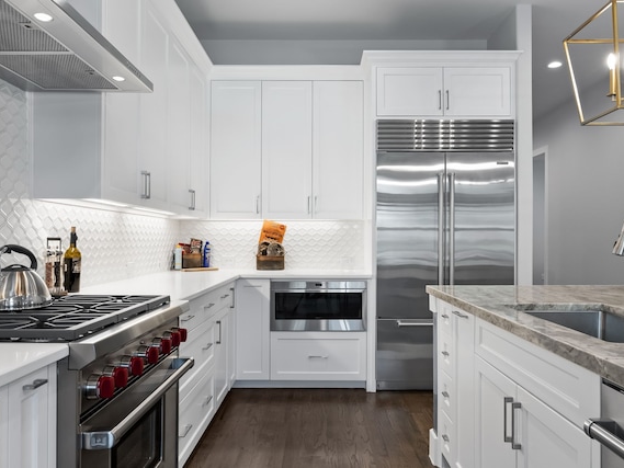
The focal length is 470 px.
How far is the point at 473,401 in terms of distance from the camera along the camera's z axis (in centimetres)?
183

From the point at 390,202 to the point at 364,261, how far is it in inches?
28.0

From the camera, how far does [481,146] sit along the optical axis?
3.56 metres

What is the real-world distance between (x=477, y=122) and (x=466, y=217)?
0.74 metres

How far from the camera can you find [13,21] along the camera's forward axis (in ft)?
4.31

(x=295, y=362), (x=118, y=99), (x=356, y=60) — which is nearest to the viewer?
(x=118, y=99)

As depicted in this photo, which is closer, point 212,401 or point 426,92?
point 212,401

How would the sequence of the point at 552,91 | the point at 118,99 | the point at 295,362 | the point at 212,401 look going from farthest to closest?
the point at 552,91
the point at 295,362
the point at 212,401
the point at 118,99

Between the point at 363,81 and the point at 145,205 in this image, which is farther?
the point at 363,81

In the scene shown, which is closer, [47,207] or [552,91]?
[47,207]

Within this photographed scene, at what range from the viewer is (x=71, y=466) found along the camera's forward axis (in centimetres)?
118

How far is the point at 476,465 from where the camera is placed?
1.79 m

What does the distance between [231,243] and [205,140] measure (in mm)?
941

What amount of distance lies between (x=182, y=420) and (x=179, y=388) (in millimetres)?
202

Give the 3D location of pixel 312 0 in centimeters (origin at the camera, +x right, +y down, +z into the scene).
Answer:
(0, -177, 354)

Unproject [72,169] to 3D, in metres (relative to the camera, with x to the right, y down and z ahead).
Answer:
(-1.03, -0.28, 2.04)

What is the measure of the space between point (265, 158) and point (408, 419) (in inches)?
90.0

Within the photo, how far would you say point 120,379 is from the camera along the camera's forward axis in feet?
4.40

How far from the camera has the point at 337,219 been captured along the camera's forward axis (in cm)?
395

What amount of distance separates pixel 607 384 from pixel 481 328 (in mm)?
800

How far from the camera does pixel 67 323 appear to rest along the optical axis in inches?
52.1

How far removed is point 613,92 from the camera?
5.36 ft

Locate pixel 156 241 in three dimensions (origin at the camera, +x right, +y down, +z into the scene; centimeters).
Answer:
(-119, 6, 361)
